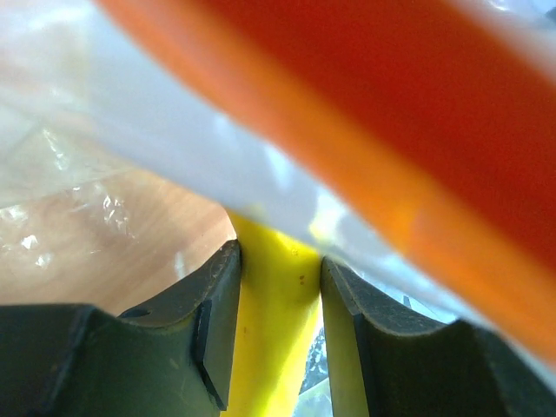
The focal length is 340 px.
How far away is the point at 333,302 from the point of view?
0.341 ft

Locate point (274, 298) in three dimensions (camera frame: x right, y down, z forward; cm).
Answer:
(-0.3, 3.3, 12.9)

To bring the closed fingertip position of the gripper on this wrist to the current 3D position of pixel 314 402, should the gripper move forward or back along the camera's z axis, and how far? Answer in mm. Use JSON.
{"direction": "forward", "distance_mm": 93}

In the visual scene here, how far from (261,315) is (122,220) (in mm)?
85

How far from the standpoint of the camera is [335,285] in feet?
0.329

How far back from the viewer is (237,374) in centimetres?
12.7

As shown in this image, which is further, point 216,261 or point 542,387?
point 216,261

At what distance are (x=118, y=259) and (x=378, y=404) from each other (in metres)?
0.134

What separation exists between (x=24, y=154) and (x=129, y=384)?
0.431ft

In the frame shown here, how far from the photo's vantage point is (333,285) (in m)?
0.104

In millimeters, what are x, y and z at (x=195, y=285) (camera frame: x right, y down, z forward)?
(-25, 21, 96)

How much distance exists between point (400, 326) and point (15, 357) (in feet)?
0.201

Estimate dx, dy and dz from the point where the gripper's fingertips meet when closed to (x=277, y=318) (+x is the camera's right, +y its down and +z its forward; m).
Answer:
(-0.001, 0.022, -0.022)

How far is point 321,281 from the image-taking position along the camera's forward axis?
0.431 feet

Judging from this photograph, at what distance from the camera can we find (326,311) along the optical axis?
12.0 cm

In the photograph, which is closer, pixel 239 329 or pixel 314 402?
pixel 239 329

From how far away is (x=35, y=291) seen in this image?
13.1 cm

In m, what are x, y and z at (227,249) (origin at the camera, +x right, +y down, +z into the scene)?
(-0.022, 0.015, 0.134)

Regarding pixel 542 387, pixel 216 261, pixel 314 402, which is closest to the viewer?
pixel 542 387

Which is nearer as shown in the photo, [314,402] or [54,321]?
[54,321]

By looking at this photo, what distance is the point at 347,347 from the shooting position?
0.080m

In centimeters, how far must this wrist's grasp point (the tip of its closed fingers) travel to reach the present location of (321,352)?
14.0

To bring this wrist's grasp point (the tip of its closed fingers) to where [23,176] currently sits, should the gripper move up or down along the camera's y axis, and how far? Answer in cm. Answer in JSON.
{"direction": "up", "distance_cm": 3.2}

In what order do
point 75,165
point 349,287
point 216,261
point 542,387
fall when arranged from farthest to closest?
1. point 75,165
2. point 216,261
3. point 349,287
4. point 542,387

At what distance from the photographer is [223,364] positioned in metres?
0.099

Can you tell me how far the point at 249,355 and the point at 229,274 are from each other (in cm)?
3.8

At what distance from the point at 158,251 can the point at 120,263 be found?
2.0 cm
